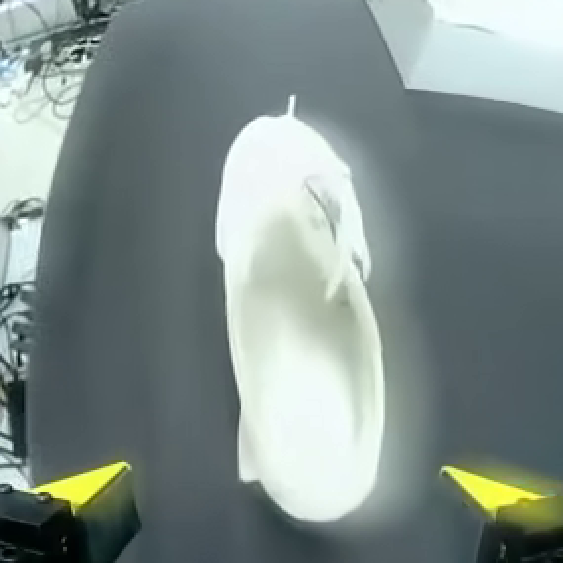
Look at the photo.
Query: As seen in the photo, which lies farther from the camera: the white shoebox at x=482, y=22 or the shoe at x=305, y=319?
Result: The white shoebox.
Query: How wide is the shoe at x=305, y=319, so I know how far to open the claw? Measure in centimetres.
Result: 7.5 cm.
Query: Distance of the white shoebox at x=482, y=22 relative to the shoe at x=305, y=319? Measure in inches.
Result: 13.6 in.
